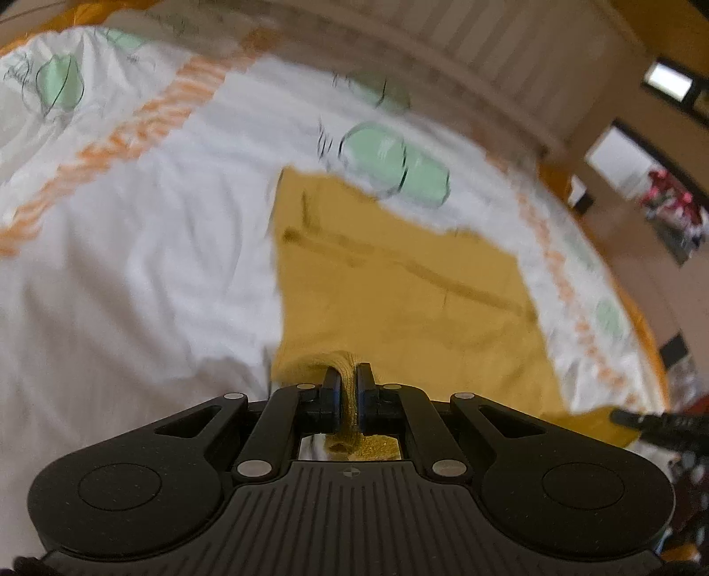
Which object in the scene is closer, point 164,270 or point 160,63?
point 164,270

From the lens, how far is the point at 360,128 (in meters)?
0.627

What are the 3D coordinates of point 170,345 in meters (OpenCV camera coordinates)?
(-0.127, 0.034, 0.208)

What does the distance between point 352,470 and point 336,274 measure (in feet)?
0.975

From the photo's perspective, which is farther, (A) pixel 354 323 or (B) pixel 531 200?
(B) pixel 531 200

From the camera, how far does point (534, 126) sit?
1.190 meters

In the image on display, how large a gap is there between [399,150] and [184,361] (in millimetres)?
604

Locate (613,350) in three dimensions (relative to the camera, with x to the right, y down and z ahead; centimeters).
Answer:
(61.4, 12.6, 58.1)

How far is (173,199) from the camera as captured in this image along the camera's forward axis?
290 millimetres

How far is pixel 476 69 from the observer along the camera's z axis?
1072 mm

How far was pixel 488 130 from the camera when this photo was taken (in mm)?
1183

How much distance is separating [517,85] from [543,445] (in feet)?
5.175

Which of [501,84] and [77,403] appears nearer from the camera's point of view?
[77,403]

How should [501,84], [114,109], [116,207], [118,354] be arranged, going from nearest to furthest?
[118,354]
[116,207]
[114,109]
[501,84]

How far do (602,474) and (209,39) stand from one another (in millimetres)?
1060

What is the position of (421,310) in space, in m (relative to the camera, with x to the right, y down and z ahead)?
(0.083, 0.016, 0.375)

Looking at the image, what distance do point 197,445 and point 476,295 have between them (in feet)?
1.423

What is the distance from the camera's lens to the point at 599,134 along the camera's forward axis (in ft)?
3.474

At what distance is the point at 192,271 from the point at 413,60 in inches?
50.89

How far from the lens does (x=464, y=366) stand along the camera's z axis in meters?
0.345

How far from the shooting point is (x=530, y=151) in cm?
128.4

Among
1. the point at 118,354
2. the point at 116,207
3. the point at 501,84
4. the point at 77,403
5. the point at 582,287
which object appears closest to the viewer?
the point at 77,403

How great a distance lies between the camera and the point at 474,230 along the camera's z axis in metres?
0.584
